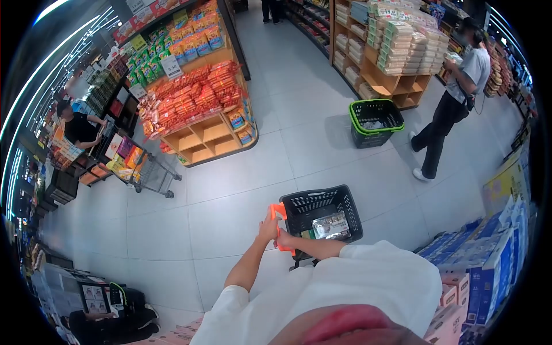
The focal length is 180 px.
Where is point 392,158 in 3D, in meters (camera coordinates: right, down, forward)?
(1.260, -0.040, 1.538)

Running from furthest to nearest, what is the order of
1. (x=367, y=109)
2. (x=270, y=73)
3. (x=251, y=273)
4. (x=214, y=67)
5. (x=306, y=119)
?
1. (x=270, y=73)
2. (x=306, y=119)
3. (x=367, y=109)
4. (x=214, y=67)
5. (x=251, y=273)

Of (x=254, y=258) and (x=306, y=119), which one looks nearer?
(x=254, y=258)

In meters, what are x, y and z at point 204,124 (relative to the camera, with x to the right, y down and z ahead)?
(-0.679, -0.381, 1.699)

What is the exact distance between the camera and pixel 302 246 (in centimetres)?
55.8

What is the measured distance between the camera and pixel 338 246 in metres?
0.479

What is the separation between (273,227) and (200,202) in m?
1.313

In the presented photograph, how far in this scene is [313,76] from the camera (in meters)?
2.223

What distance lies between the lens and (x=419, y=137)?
5.072ft

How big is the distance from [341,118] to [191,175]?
1.844 m

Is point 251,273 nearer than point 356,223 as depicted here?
Yes

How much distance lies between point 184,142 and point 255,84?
4.451ft

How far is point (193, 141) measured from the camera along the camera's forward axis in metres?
1.541

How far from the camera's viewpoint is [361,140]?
1.510m

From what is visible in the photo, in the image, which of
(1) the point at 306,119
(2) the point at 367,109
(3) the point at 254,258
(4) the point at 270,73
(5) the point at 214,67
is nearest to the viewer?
(3) the point at 254,258

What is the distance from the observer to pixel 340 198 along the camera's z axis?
4.053ft

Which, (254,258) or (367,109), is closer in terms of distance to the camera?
(254,258)

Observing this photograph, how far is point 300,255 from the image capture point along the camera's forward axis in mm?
848

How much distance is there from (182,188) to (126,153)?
0.770m

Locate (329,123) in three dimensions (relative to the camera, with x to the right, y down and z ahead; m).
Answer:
(0.670, -0.440, 1.925)

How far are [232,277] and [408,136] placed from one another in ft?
7.070

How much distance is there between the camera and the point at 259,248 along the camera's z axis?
0.558 m

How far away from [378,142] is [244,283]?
1.772 meters
